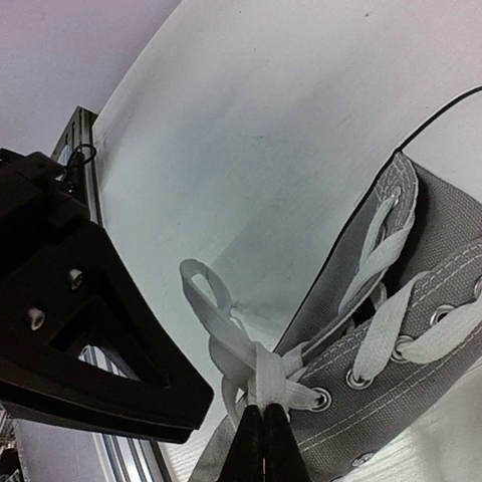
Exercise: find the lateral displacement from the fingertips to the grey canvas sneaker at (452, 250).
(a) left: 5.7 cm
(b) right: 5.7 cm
b
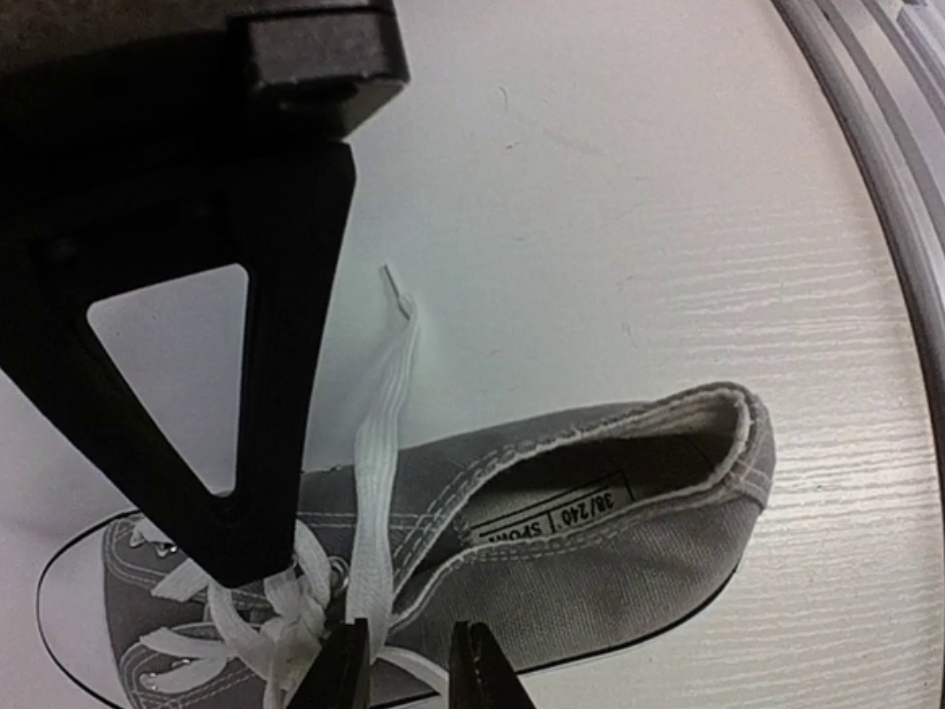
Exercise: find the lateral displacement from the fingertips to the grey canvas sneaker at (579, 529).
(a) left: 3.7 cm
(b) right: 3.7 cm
b
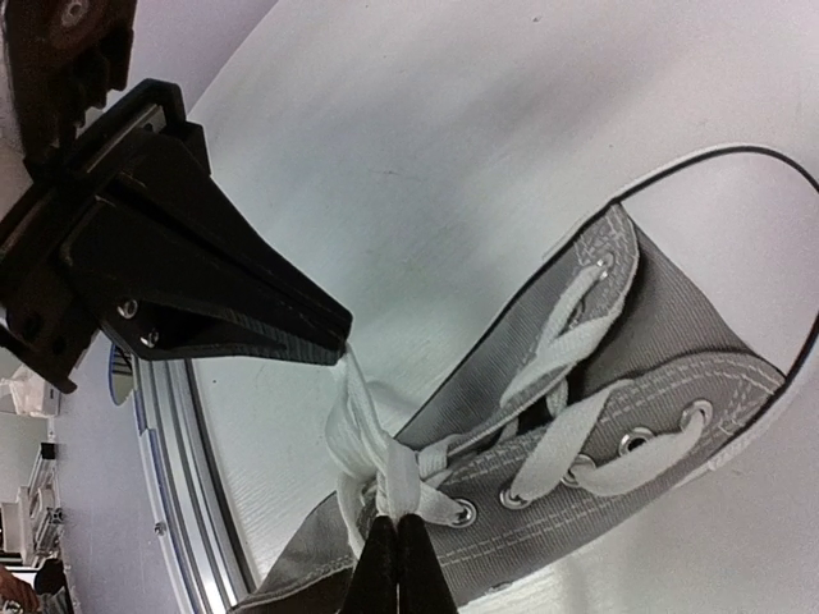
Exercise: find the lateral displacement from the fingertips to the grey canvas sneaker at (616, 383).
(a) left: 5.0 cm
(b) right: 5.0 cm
b
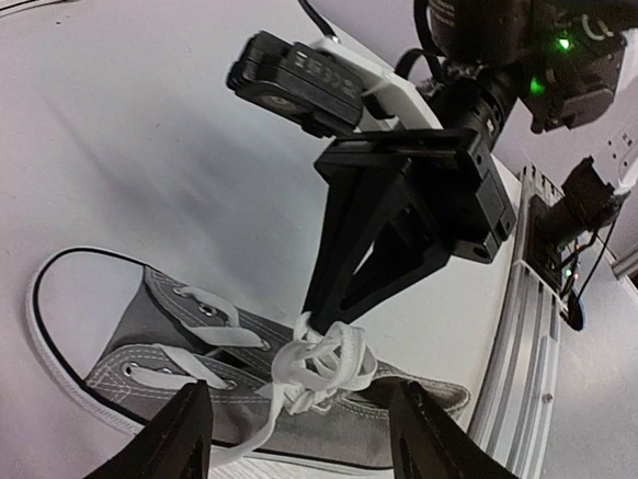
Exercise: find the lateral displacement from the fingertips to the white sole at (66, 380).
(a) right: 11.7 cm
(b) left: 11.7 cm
b
